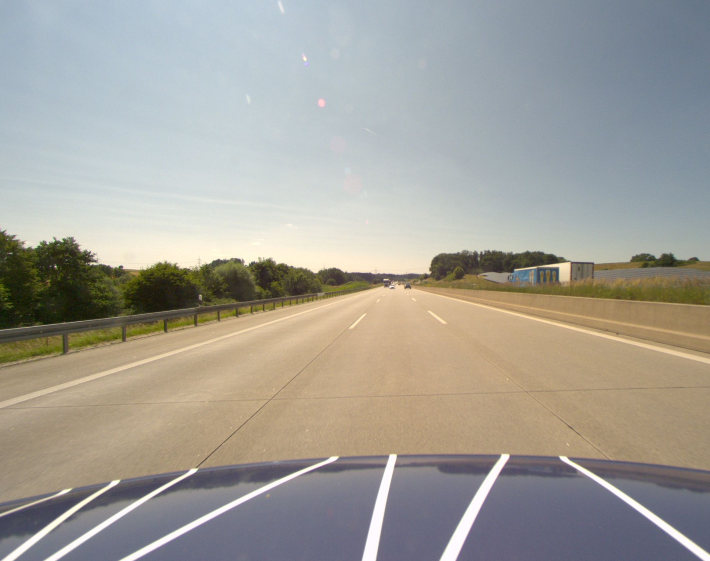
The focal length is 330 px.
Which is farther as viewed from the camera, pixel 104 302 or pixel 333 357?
pixel 104 302

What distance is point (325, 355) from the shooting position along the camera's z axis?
8164mm

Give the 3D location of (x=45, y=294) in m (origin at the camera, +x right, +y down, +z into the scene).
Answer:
(-35.13, 1.66, 42.91)

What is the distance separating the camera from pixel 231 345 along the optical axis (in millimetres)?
10404

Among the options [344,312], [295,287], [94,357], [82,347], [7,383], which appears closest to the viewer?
[7,383]

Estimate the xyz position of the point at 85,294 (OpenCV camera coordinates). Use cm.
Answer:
(-3364, 187, 4668)

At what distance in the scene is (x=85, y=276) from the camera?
47.0 m

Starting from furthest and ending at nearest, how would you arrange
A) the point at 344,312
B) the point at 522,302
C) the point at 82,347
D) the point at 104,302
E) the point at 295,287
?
1. the point at 295,287
2. the point at 104,302
3. the point at 344,312
4. the point at 522,302
5. the point at 82,347

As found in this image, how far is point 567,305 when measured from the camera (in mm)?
11019

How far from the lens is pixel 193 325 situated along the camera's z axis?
17121 millimetres

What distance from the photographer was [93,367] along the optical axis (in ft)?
27.6

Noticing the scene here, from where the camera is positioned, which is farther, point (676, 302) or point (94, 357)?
point (94, 357)

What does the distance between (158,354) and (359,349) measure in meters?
5.48

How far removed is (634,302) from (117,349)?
1482 cm

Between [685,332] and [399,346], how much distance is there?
6.31m

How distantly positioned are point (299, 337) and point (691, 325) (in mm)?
10200

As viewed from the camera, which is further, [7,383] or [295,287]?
[295,287]

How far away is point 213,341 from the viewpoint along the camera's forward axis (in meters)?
11.4

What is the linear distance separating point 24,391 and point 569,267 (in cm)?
3779

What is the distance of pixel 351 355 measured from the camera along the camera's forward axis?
789 cm

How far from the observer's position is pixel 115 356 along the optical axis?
379 inches

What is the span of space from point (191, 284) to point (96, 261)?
43.2ft

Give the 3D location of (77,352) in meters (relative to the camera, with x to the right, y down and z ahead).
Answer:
(-8.42, 2.23, 11.30)
